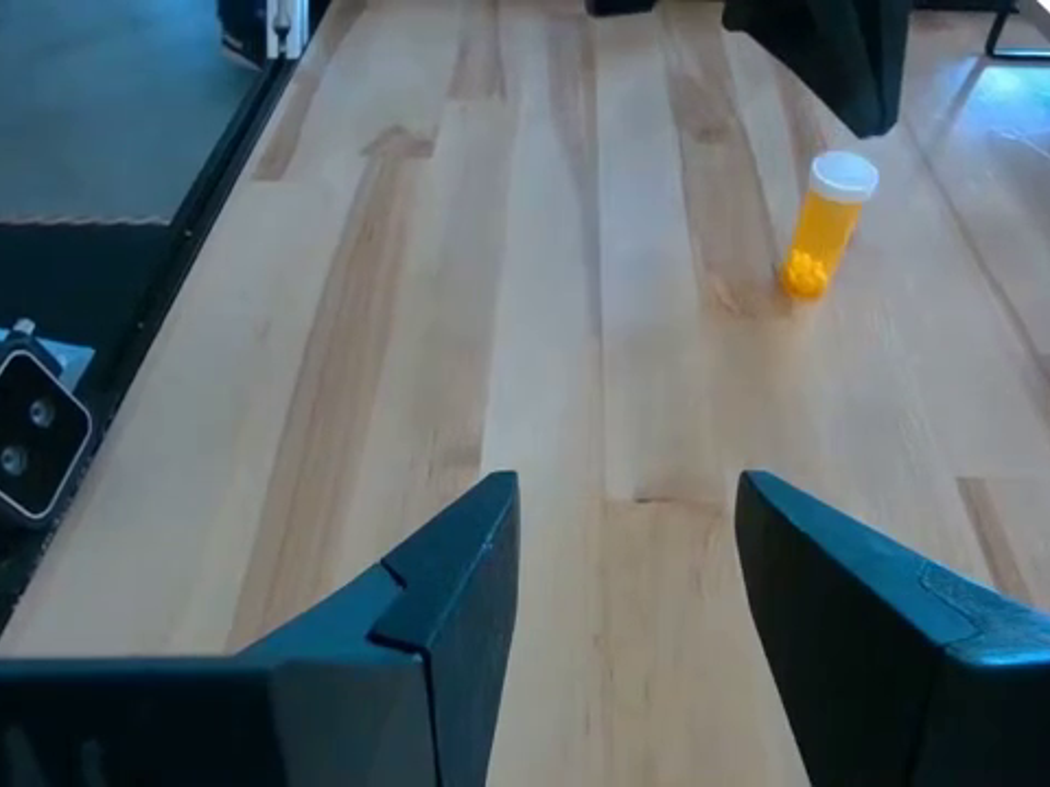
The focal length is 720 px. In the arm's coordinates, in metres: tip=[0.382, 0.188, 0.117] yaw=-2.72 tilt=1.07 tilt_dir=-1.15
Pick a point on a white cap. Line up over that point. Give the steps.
White cap: pixel (841, 171)
Where the gripper would land: (620, 743)
Error right in the picture: about 0.092 m
Error up in the picture: about 0.193 m
Picture right, in the arm's axes = (cos(yaw), sin(yaw)) = (cos(-2.72), sin(-2.72)) = (-0.912, -0.409)
Picture up, in the arm's axes = (-sin(yaw), cos(yaw)) = (0.409, -0.912)
Move = error right * picture right + error up * picture up = 0.092 * (-0.912, -0.409) + 0.193 * (0.409, -0.912) = (-0.005, -0.214) m
Target = tip + move = (0.382, 0.188) + (-0.005, -0.214) = (0.377, -0.026) m
Distance to move = sqrt((-0.005)^2 + (-0.214)^2) = 0.214 m
Already lined up (within 0.02 m)? 0.214 >= 0.02, so no
